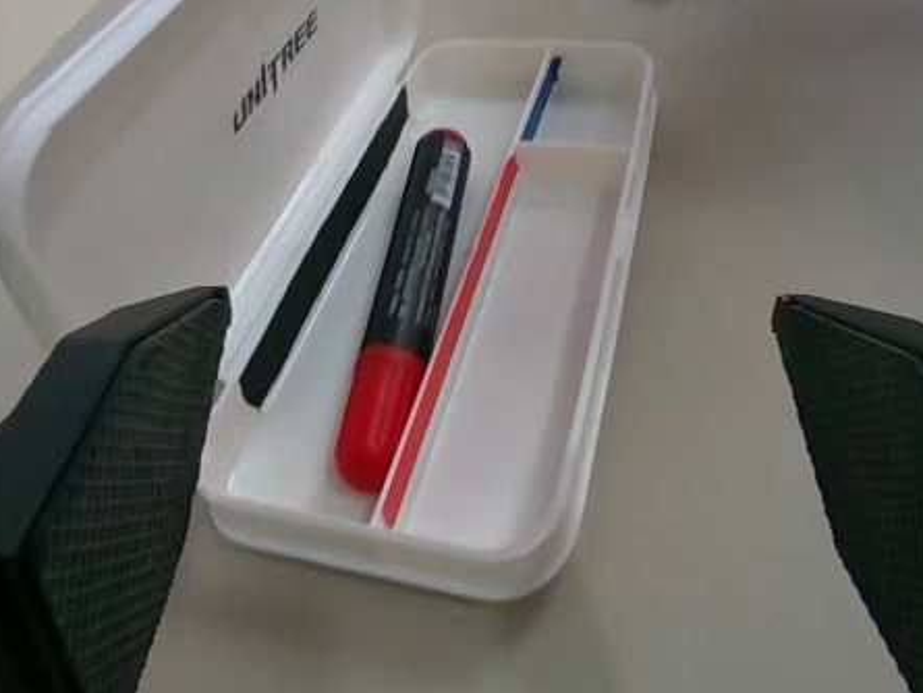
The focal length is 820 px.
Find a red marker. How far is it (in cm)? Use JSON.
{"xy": [403, 310], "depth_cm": 21.6}
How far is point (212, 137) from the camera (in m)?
0.19
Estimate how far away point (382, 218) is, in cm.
26.1
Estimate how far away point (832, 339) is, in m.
0.09
